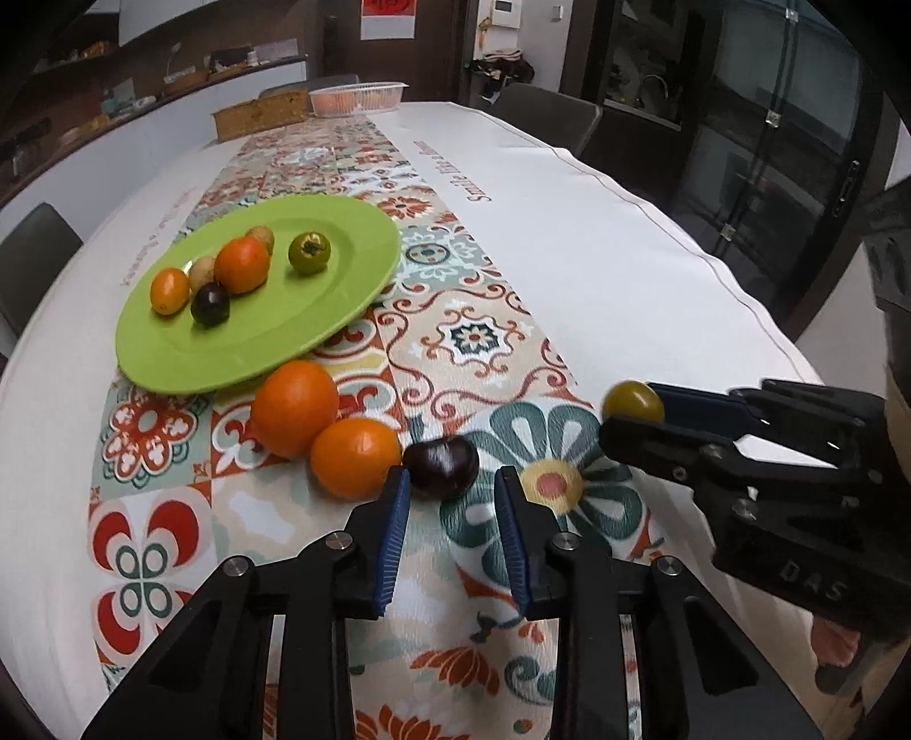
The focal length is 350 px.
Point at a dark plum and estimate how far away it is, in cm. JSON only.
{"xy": [441, 464], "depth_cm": 12.5}
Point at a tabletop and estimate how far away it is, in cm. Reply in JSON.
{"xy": [598, 227], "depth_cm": 30.4}
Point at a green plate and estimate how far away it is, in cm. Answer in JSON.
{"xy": [353, 284], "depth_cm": 19.0}
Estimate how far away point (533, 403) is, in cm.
16.9
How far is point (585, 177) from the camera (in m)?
0.411
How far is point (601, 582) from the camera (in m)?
0.061
